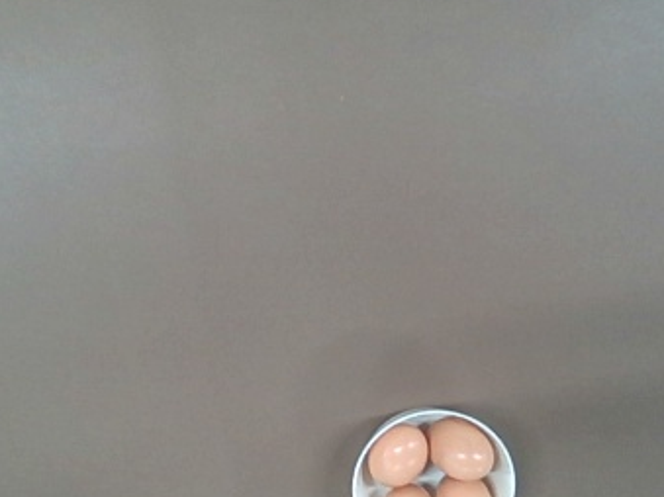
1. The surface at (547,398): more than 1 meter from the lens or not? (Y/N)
N.
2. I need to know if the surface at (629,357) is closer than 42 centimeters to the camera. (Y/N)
N.
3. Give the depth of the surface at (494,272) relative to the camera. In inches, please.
22.4 inches.
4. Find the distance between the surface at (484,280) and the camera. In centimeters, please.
56.9 centimeters.
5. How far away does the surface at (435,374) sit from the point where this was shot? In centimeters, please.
57.4 centimeters.
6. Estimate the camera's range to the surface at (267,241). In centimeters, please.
56.1 centimeters.
